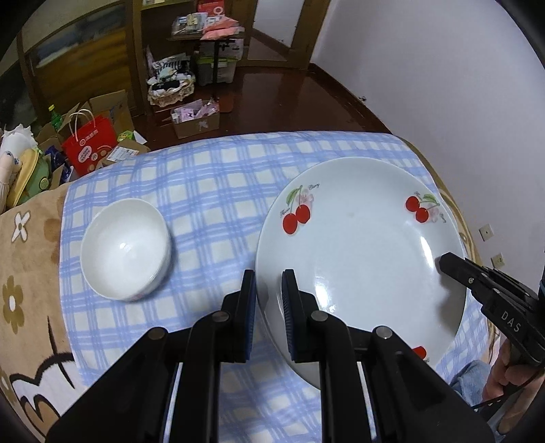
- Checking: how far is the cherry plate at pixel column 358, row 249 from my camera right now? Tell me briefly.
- Close to 6.3in.
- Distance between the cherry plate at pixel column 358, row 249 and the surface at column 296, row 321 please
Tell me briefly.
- It comes to 4.1in.
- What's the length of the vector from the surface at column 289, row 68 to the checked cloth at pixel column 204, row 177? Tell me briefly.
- 78.3in or so.
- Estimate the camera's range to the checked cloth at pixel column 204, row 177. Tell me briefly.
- The camera is 13.0in from the checked cloth at pixel column 204, row 177.
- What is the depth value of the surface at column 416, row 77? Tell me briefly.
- I'd estimate 33.6in.
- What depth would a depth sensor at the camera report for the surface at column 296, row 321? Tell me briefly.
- Estimated at 3.0in.
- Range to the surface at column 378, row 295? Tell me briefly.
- 5.7in from the camera.
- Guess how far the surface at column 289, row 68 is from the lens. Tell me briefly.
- It's roughly 65.6in from the lens.
